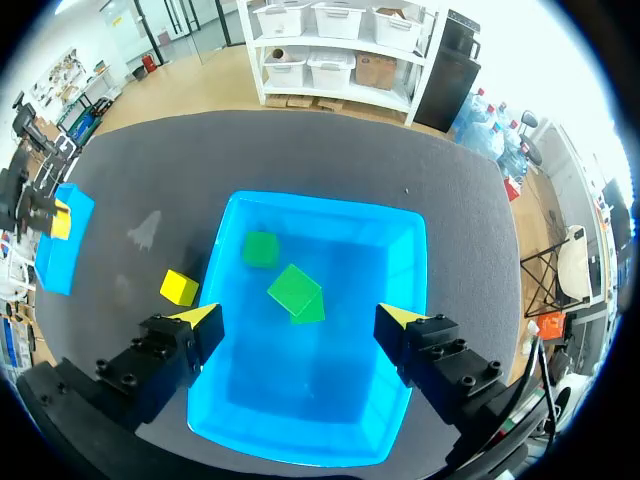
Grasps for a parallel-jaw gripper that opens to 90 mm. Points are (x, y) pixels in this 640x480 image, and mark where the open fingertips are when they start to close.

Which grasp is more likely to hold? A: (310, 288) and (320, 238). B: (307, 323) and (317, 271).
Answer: B

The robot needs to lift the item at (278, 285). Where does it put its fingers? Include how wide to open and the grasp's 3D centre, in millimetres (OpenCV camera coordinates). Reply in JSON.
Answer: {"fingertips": [[275, 274], [321, 312]], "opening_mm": 52, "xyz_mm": [-8, 51, 176]}

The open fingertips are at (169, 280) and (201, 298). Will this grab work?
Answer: Yes

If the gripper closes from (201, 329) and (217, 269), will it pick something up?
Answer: No

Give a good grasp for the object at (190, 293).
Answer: [[178, 318], [193, 261]]

